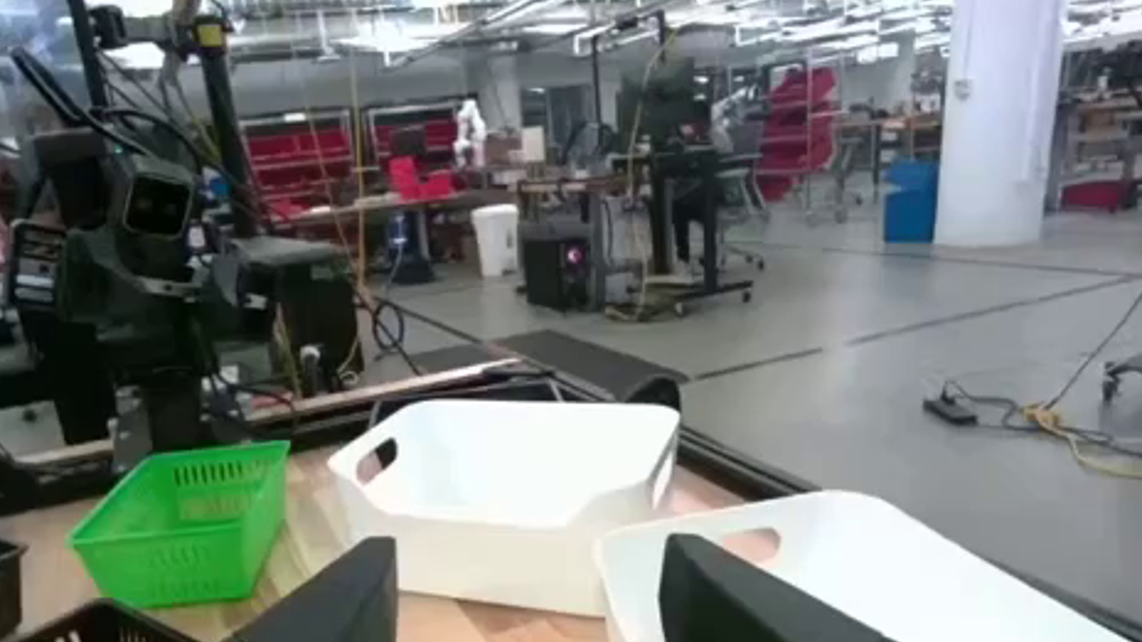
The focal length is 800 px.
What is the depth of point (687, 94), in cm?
367.4
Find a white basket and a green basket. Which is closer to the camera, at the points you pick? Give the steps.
White basket: pixel (515, 478), depth ~ 58.8 cm
Green basket: pixel (171, 542), depth ~ 49.0 cm
Compare the depths: 49.0 < 58.8
Answer: green basket
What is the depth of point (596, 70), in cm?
398.5
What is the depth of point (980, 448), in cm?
225.5
